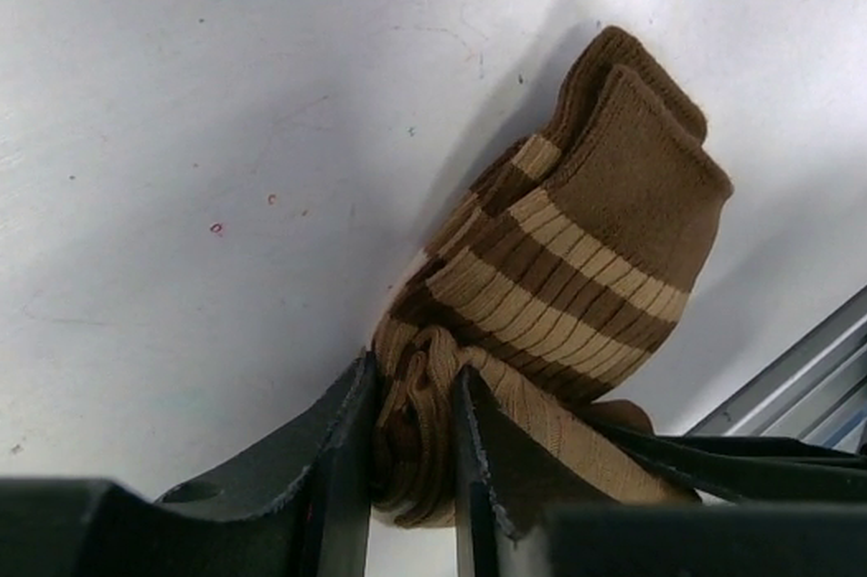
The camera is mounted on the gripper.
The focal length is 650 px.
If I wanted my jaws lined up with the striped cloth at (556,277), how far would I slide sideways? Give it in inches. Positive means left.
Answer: -1.3
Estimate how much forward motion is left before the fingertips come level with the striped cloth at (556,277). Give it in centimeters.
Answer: 1.9
